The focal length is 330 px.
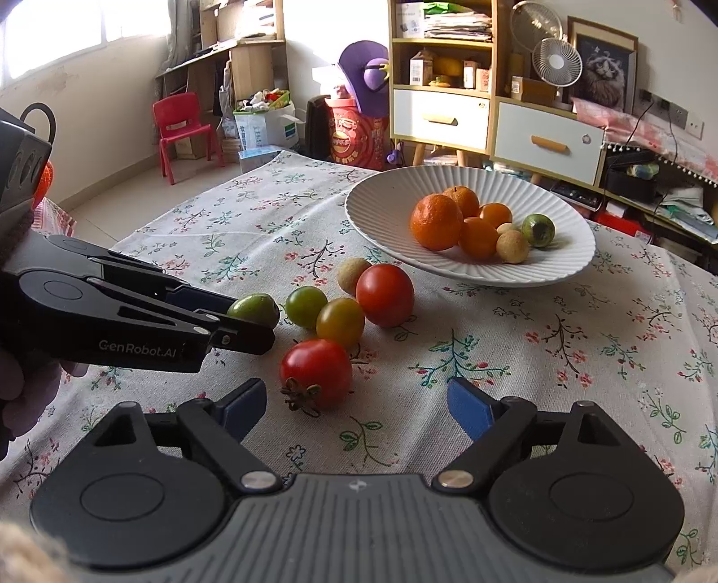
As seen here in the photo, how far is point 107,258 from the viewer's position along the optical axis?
0.157 meters

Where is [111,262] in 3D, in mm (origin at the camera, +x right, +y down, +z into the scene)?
(-138, -24, 151)

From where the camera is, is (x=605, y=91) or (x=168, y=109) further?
(x=168, y=109)

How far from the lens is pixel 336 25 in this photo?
1165mm

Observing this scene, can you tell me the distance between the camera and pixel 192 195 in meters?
1.339

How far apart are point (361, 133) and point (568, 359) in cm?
130.5

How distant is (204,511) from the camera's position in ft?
0.138

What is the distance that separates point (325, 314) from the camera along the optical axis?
191 mm

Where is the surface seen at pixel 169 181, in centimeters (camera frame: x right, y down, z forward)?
(-104.5, -68.9, 156.9)

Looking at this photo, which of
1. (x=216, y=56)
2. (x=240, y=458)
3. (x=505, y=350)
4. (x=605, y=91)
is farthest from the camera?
(x=216, y=56)

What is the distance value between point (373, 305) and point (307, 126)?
1.306 meters

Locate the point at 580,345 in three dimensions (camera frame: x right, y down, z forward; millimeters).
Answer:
(146, 27, 181)

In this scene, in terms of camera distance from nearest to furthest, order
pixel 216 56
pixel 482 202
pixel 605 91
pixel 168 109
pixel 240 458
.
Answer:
pixel 240 458, pixel 482 202, pixel 605 91, pixel 216 56, pixel 168 109

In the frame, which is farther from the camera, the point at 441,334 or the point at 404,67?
the point at 404,67

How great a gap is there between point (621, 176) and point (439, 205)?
95.5 cm

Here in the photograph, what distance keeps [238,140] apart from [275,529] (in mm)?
1876

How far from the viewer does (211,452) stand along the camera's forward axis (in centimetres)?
6.0

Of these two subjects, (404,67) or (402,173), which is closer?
(402,173)

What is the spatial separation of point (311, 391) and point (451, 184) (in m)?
0.260

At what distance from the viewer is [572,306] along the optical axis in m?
0.211

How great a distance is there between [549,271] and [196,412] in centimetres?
20.8

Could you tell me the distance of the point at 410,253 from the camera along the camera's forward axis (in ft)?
0.708

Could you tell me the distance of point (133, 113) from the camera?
5.396ft
